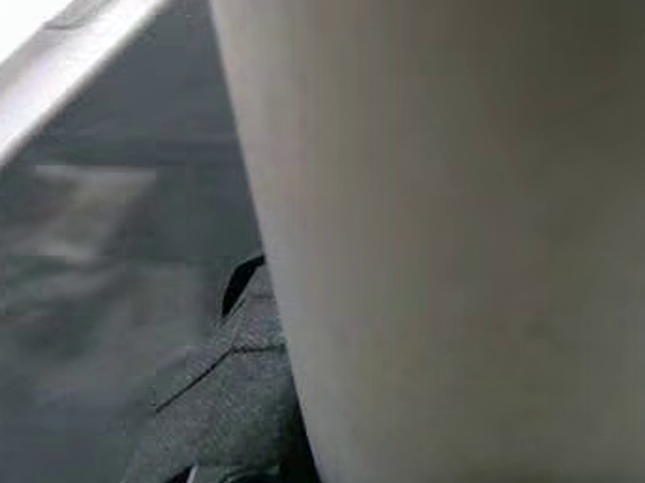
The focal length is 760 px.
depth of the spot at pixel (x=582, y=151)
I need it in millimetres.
41
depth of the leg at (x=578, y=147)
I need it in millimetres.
41
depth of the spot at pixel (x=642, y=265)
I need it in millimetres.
45
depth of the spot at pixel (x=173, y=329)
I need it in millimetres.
249
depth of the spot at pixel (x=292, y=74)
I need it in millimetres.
46
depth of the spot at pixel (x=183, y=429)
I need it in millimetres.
66
